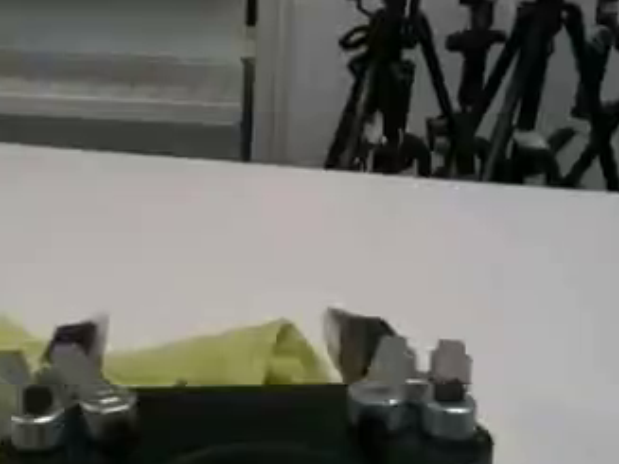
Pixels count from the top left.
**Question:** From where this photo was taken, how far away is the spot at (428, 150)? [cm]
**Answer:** 121.0 cm

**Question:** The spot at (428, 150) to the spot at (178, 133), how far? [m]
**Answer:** 0.558 m

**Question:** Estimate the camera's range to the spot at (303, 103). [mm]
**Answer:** 1554 mm

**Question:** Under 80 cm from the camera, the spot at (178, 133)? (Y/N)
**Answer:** N

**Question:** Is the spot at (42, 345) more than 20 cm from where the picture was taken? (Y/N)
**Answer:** Y

